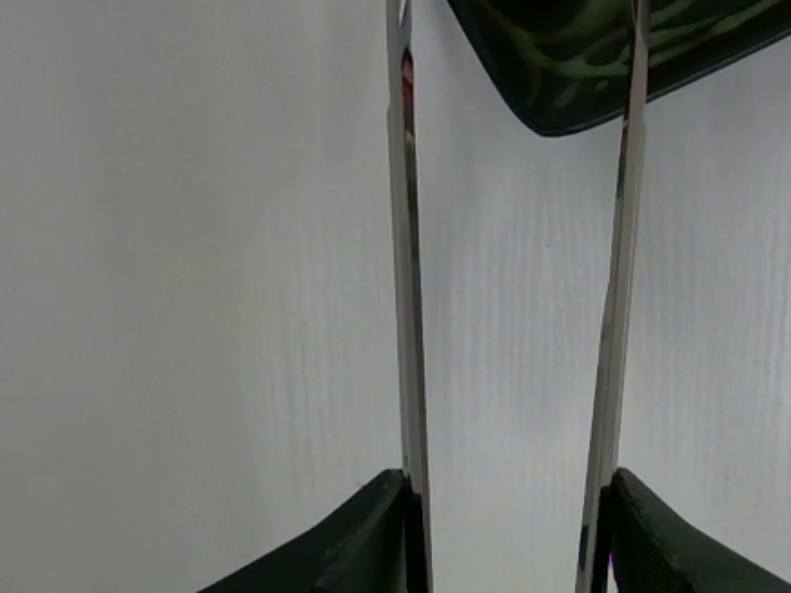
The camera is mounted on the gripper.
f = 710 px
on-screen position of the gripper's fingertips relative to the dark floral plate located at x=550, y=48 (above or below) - below
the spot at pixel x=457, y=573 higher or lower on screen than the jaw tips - lower
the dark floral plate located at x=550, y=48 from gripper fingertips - 13.4 cm
